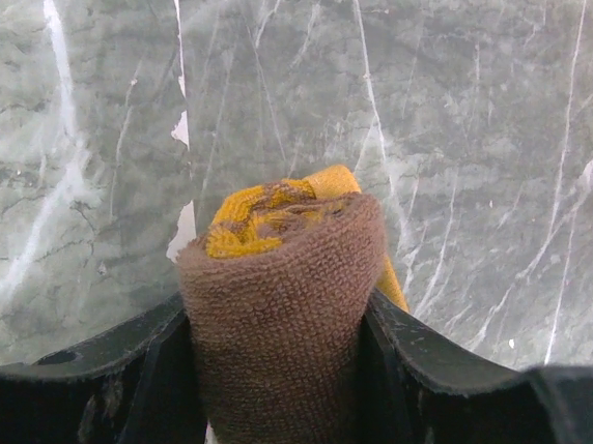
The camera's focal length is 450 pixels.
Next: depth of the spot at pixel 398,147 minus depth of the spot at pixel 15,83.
Behind the spot at pixel 15,83, at a greater camera distance, sits the spot at pixel 398,147, by 0.064 m.
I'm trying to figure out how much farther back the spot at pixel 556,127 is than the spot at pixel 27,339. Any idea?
The spot at pixel 556,127 is more remote from the camera than the spot at pixel 27,339 by 0.109 m.
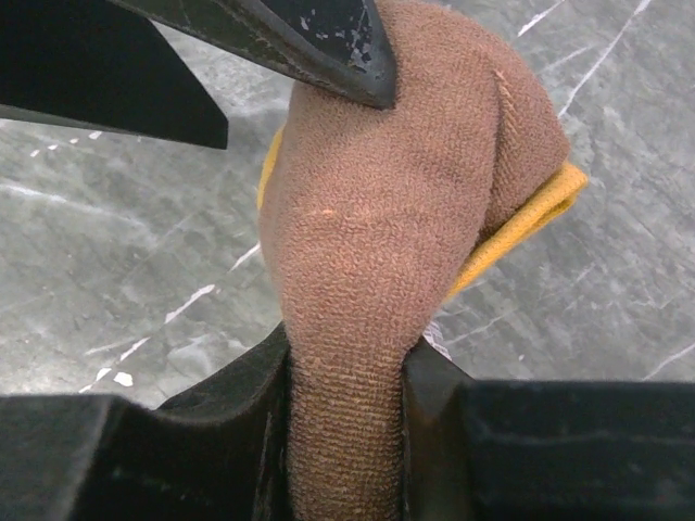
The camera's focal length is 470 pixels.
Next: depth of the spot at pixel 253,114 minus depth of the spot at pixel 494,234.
Behind the spot at pixel 494,234, at a greater camera distance, sits the spot at pixel 253,114, by 0.139 m.
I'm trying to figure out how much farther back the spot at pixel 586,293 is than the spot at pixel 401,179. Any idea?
The spot at pixel 586,293 is more remote from the camera than the spot at pixel 401,179 by 0.174 m.
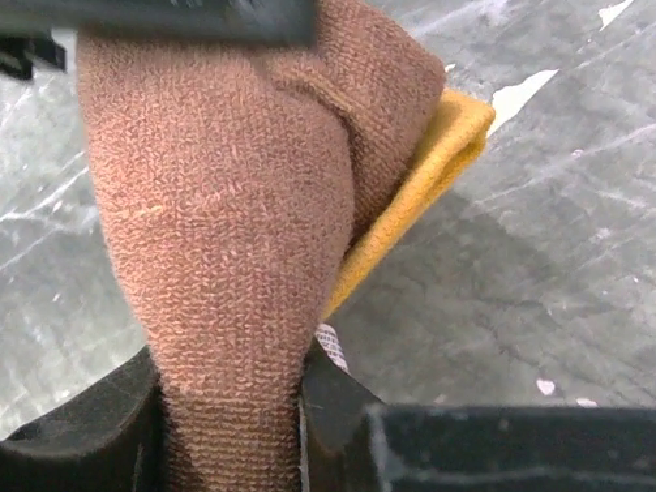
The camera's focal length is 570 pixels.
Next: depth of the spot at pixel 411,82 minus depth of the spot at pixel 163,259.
Behind the spot at pixel 163,259, at a greater camera distance, sits the spot at pixel 411,82, by 0.025 m.
